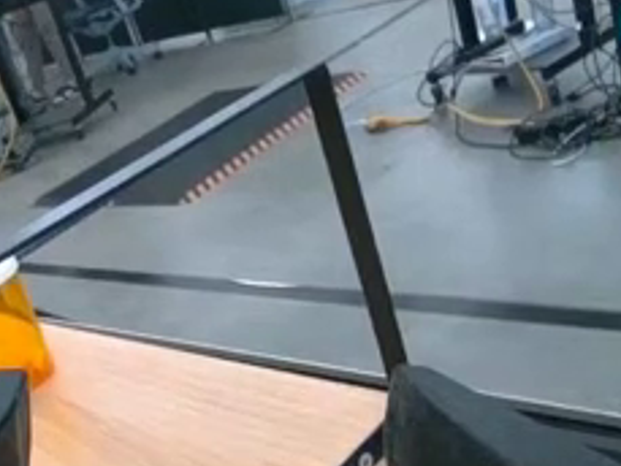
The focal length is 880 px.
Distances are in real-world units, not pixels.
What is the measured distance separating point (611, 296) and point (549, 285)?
0.477 feet

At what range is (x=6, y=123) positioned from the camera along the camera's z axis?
4.045m

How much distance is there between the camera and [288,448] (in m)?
0.339

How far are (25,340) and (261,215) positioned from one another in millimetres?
2477

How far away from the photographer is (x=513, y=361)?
189.7 centimetres

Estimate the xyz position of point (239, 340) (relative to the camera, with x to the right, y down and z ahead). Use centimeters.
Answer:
(-18.2, 26.6, 218.9)

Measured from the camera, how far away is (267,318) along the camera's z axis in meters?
2.250

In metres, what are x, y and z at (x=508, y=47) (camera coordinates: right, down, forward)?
(0.658, -0.643, 3.262)

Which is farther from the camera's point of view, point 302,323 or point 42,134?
point 42,134

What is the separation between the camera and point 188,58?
4.946 metres

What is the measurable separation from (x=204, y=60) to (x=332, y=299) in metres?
2.799

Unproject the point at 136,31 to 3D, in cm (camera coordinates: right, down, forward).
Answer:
(-95.6, -110.7, 474.1)

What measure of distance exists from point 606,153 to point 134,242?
1486 mm

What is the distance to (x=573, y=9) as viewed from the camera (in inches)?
131.21

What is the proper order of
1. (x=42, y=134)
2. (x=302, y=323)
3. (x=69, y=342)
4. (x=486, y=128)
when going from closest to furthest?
(x=69, y=342) → (x=302, y=323) → (x=486, y=128) → (x=42, y=134)

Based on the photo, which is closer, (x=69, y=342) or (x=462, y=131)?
(x=69, y=342)

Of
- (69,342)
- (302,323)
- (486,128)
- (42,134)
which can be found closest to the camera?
(69,342)

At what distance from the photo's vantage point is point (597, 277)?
2136mm

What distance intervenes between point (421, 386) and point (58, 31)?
166.65 inches

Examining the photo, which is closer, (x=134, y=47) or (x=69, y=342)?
(x=69, y=342)

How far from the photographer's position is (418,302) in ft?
7.290

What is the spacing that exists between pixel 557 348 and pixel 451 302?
0.329 m

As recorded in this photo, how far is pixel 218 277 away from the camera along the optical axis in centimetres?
255.3
